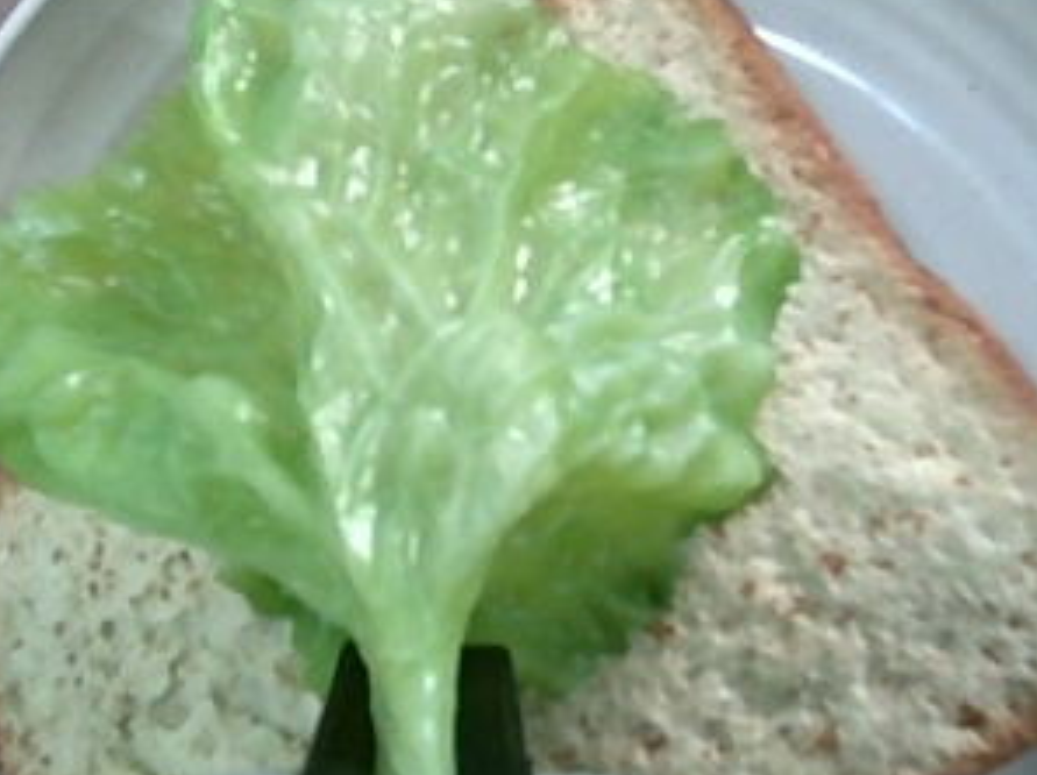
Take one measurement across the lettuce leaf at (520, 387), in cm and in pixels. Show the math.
Physical span: about 7.8 cm
Endpoints: (238, 583), (777, 209)
Span in pixels = sqrt((777 - 238)^2 + (583 - 209)^2) = 656 px
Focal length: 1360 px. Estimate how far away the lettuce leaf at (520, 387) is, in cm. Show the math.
Depth = focal length * physical span / span in pixels = 1360 * 7.8 / 656 = 16.2 cm
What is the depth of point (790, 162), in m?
0.167
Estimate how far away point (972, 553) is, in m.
0.161
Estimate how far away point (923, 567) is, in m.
0.162
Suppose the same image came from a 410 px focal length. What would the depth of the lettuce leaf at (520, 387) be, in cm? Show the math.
Depth = focal length * physical span / span in pixels = 410 * 7.8 / 656 = 4.9 cm
